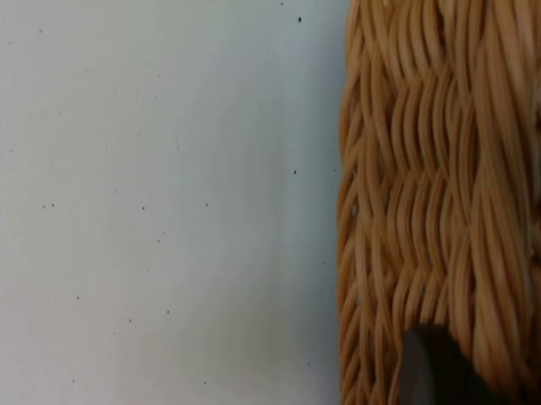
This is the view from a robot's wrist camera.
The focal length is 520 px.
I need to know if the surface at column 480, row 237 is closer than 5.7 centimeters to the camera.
nope
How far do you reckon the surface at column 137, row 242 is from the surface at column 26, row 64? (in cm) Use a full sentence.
The distance from the surface at column 137, row 242 to the surface at column 26, row 64 is 6.6 centimeters.
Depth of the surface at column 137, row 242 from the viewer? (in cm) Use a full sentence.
The camera depth at the surface at column 137, row 242 is 18.2 centimeters.
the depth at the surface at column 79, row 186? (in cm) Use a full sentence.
From the viewpoint of this photo, the surface at column 79, row 186 is 17.2 centimeters away.
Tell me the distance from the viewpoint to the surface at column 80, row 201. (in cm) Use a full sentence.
The distance from the camera to the surface at column 80, row 201 comes out to 17.2 centimeters.
